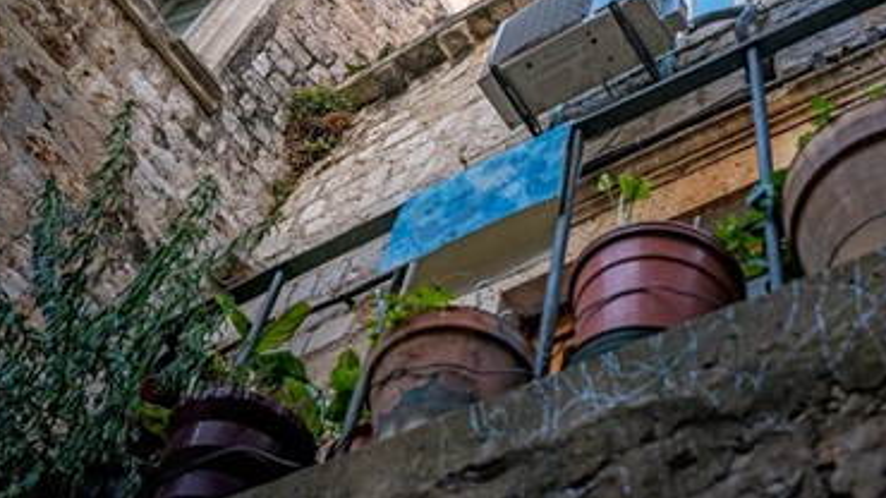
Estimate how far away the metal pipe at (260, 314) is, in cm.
310.2
